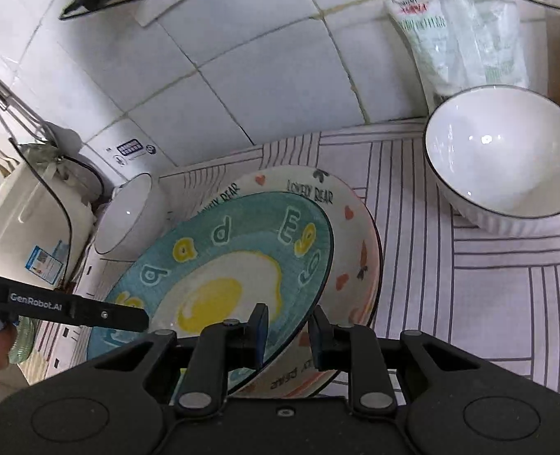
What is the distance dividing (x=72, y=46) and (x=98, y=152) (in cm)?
21.8

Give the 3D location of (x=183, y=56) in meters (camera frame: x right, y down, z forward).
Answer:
(-0.109, -0.194, 0.293)

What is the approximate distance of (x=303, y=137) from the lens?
339 mm

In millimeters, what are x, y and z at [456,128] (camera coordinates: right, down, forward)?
(131, -76, 191)

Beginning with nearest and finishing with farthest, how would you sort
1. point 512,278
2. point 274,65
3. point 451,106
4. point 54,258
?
point 512,278 < point 451,106 < point 274,65 < point 54,258

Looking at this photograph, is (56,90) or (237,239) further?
(56,90)

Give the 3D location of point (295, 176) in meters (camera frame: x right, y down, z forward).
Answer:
(0.012, -0.039, 0.231)

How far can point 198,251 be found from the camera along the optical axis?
0.815 feet

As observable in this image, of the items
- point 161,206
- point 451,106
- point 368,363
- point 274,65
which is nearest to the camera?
point 368,363

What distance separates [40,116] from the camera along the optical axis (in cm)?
40.6

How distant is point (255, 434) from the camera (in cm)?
4.7

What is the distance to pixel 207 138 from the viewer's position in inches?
15.62

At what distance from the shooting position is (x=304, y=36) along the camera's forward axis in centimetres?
25.2

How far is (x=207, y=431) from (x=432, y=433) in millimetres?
42

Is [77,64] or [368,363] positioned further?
[77,64]

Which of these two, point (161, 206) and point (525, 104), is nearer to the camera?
point (525, 104)

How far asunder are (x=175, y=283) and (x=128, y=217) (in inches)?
7.78

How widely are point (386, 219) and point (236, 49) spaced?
0.747ft

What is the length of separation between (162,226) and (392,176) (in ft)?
0.853

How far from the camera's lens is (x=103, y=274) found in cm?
36.4

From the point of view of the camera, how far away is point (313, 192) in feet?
0.706

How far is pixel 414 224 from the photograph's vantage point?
21.3cm

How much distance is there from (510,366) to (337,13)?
301 millimetres
